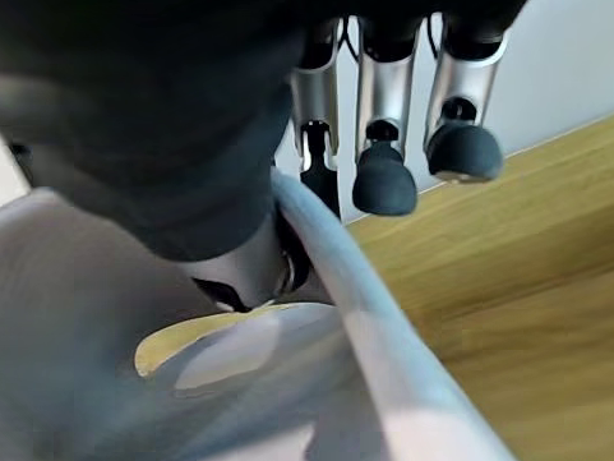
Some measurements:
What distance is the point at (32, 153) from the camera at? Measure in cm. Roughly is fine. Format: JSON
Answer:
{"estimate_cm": 6}
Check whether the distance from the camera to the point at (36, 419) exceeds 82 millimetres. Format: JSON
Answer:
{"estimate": true}
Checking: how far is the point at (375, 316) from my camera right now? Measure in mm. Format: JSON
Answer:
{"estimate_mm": 82}
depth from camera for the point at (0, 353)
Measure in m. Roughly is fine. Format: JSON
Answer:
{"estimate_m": 0.15}
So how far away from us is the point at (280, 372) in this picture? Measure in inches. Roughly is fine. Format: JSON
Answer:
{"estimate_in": 6}
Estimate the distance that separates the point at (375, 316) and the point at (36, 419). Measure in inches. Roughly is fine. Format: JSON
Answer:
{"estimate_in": 6}
